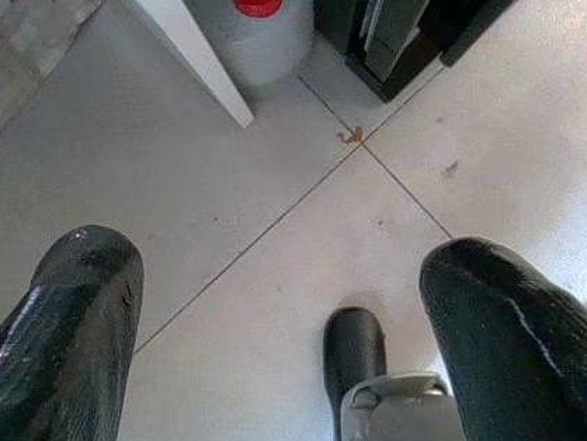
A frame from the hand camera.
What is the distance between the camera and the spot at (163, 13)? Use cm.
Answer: 28.5 centimeters
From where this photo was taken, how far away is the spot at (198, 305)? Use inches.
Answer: 26.4 inches
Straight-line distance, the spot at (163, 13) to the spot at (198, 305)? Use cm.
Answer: 43.9 centimeters
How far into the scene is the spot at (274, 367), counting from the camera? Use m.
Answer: 0.666 meters
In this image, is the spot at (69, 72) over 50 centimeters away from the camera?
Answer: Yes
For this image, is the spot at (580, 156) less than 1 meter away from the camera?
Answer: Yes
